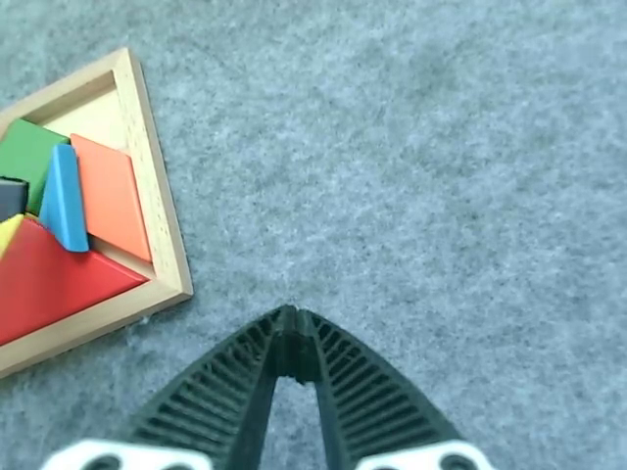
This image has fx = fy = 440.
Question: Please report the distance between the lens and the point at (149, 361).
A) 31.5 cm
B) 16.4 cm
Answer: B

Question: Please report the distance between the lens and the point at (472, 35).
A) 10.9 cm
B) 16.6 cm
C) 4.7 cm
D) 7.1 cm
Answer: B

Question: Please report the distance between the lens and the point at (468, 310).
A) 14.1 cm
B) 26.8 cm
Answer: A

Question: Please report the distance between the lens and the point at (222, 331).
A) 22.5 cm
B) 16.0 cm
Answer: B

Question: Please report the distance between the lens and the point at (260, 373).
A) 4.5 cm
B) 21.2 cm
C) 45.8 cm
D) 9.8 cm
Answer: D

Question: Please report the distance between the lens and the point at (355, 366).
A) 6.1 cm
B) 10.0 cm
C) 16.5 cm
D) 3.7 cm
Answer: B

